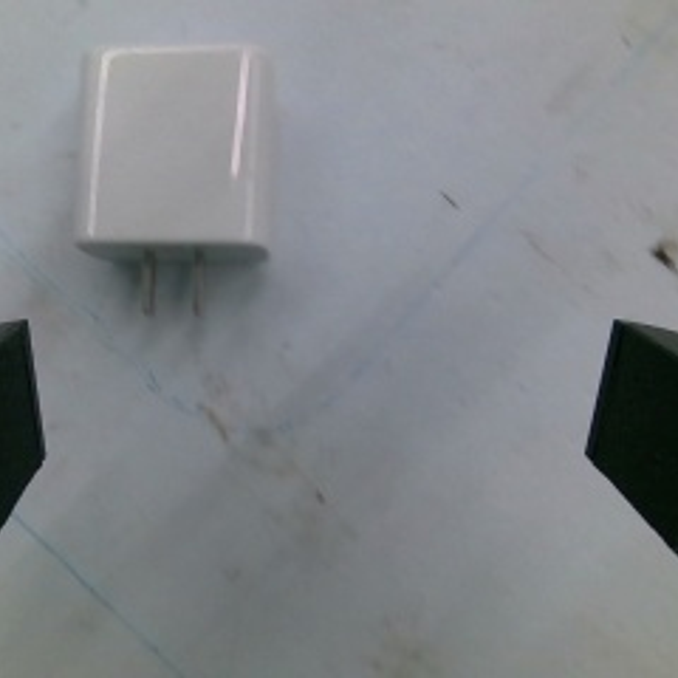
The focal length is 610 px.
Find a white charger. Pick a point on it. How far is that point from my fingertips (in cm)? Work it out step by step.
Where the fingertips would meet: at (315, 374), depth ≈ 11.2 cm
White charger: at (176, 151), depth ≈ 14.1 cm
Ahead = object depth − fingertip depth = 14.1 − 11.2 = 2.9 cm
Right of the fingertips ≈ -2.9 cm
Down from the fingertips ≈ -5.0 cm
Total distance = √(ahead² + right² + down²) = √(2.9² + (-2.9)² + (-5.0)²) = 6.5 cm
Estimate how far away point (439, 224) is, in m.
0.164
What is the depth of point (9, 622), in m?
0.161
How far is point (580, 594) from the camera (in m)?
0.154
